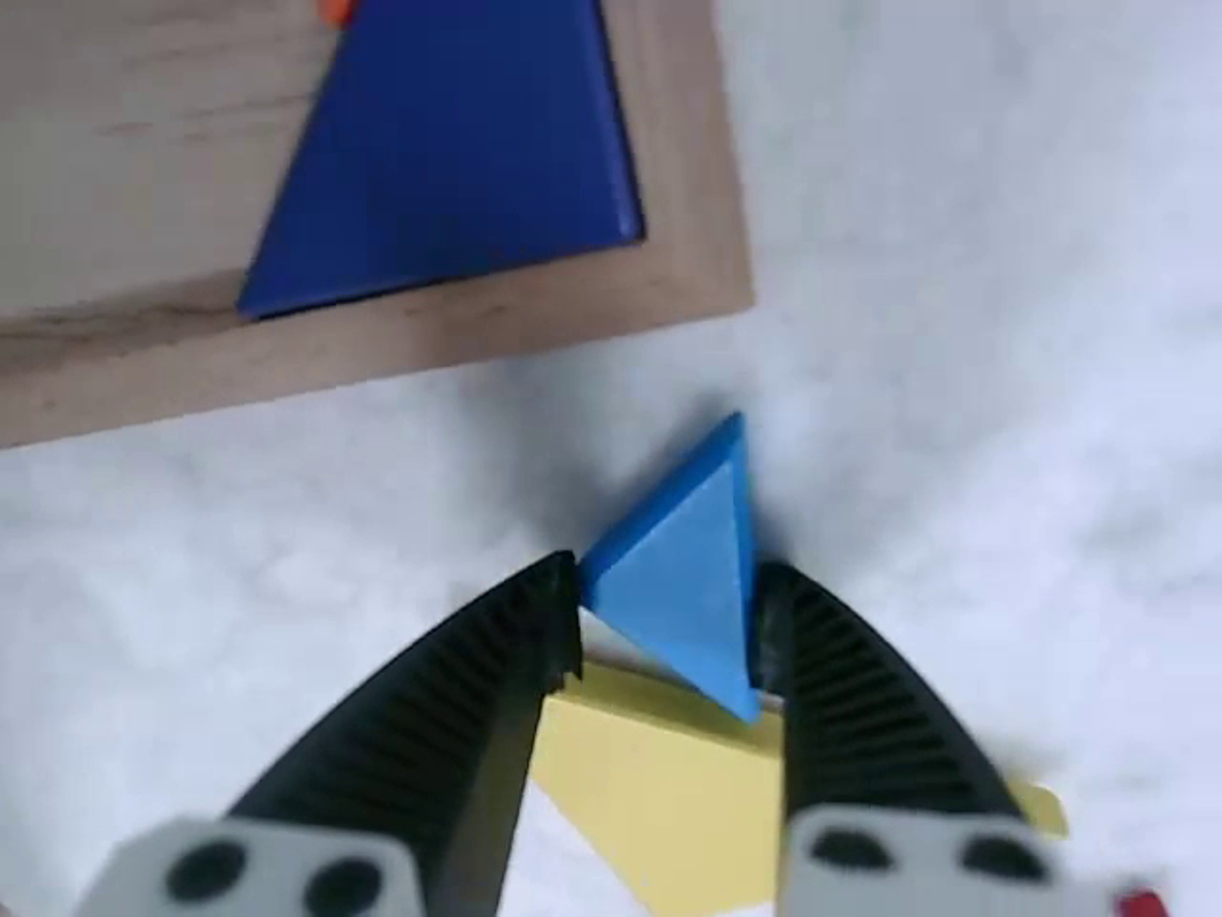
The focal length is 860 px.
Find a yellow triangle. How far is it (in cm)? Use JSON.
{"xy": [669, 782], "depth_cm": 13.0}
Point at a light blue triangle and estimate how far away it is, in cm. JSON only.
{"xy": [669, 577], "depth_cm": 11.0}
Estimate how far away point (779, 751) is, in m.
0.12
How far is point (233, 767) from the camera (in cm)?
15.5
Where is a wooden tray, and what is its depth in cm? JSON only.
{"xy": [155, 113], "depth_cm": 9.0}
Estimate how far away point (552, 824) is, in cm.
15.0
